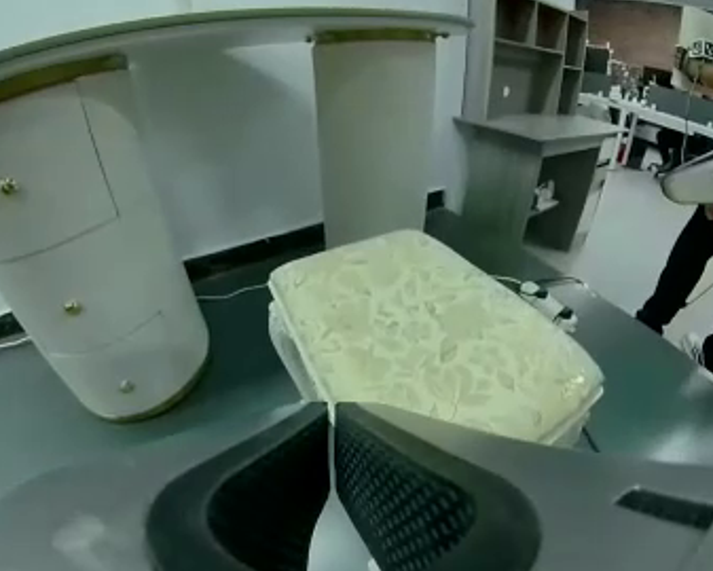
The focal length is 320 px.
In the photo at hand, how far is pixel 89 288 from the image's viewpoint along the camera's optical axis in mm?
423

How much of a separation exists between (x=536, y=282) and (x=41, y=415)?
150.5 centimetres

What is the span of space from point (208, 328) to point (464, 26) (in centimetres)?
95.7

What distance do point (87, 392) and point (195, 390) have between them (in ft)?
0.799

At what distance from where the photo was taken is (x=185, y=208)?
2.895 ft

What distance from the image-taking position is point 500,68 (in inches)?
46.13

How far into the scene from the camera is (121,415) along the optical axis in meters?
0.589

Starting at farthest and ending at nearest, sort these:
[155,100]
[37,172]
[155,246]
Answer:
1. [155,100]
2. [155,246]
3. [37,172]

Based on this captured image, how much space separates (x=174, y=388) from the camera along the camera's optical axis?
0.638m

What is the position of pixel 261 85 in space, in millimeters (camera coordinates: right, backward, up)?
(-270, -793, 582)

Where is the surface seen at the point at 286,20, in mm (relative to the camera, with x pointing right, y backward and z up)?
(-93, -361, 382)

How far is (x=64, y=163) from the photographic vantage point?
319 millimetres

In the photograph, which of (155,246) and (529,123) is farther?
(529,123)

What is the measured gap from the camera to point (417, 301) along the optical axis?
34.4 cm

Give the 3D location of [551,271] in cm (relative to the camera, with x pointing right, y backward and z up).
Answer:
(69.5, -106.8, 3.7)

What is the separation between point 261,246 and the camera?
43.10 inches

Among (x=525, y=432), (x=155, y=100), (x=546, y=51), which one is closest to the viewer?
(x=525, y=432)

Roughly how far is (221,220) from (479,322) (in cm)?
89.9

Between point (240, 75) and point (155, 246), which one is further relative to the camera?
point (240, 75)

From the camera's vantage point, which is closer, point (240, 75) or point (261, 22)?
point (261, 22)

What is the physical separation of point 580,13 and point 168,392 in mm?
2261

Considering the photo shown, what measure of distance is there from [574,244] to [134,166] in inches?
80.07

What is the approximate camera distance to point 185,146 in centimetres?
78.2
